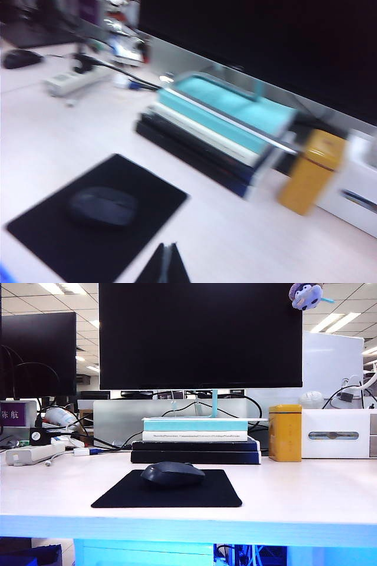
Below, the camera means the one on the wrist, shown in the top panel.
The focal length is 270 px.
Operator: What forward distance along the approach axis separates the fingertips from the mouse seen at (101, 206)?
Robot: 8.7 inches more.
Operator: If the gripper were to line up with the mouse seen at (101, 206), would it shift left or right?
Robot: Left, as far as I can tell.
